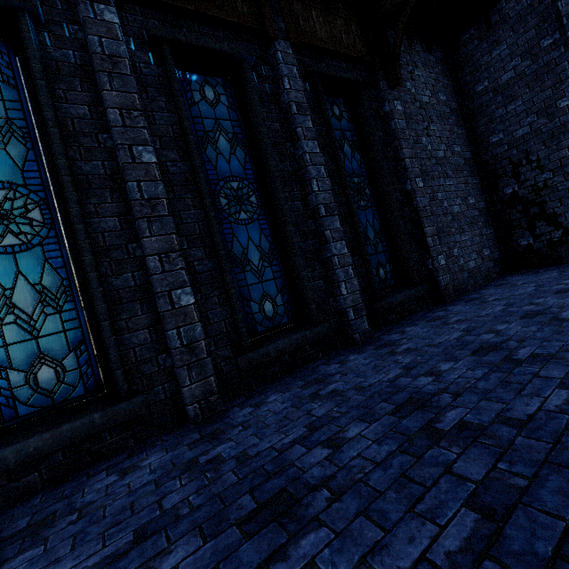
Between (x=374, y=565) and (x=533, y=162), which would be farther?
(x=533, y=162)

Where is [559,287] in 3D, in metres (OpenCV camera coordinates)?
(5.12, 0.06, 5.30)

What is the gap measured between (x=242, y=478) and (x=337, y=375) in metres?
2.00

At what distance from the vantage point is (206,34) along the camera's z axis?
480 cm

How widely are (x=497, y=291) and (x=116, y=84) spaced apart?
316 inches

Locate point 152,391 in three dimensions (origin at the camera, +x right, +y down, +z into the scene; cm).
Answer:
(-168, 136, 362)

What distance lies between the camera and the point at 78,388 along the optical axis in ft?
11.3

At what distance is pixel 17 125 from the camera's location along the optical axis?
3.52 m

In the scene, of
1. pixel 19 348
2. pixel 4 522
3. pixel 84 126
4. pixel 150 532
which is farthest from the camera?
pixel 84 126

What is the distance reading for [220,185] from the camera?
477cm

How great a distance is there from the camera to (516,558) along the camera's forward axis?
3.91ft

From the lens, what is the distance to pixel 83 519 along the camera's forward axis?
2.26 metres

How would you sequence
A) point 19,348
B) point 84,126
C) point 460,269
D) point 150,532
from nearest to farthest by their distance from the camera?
1. point 150,532
2. point 19,348
3. point 84,126
4. point 460,269

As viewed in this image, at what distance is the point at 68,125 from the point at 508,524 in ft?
17.7

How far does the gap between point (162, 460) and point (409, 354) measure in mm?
3271

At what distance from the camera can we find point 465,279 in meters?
7.38

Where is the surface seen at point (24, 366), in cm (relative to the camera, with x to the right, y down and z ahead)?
(-295, 93, 322)

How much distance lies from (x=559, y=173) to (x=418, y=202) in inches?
159

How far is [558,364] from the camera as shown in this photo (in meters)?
2.62

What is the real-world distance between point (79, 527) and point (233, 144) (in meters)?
5.22

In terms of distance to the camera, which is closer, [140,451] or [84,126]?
[140,451]

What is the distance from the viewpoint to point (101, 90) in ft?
11.9
